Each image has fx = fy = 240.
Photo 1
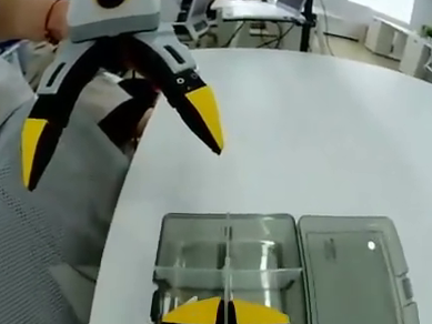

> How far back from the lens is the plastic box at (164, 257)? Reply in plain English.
The depth is 17.9 centimeters.
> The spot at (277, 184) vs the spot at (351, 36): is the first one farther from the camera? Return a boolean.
false
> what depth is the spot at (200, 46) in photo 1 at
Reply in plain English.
I'd say 287.7 centimeters.
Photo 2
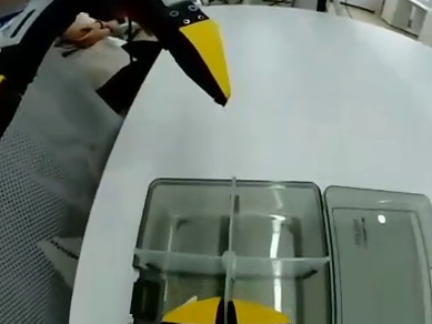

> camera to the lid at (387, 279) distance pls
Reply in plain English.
The camera is 11.9 centimeters from the lid at (387, 279).
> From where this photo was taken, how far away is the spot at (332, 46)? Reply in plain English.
Roughly 38.1 centimeters from the viewpoint.
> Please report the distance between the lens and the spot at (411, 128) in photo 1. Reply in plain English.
Close to 37.7 centimeters.
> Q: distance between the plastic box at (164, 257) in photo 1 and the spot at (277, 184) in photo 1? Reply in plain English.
I get 16.5 centimeters.
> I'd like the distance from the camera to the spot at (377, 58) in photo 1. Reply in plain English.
About 319.1 centimeters.
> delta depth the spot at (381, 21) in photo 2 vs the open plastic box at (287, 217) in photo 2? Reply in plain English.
It's 279.2 centimeters deeper.
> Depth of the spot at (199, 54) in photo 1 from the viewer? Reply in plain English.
Roughly 64.6 centimeters.
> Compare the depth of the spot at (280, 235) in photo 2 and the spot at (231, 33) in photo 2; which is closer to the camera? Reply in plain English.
The closer one is the spot at (280, 235) in photo 2.
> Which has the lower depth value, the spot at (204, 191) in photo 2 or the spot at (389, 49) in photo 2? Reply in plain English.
That would be the spot at (204, 191) in photo 2.
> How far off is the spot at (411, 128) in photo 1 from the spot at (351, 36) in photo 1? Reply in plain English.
About 486.5 centimeters apart.
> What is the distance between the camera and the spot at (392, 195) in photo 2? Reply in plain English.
Roughly 15.0 centimeters.
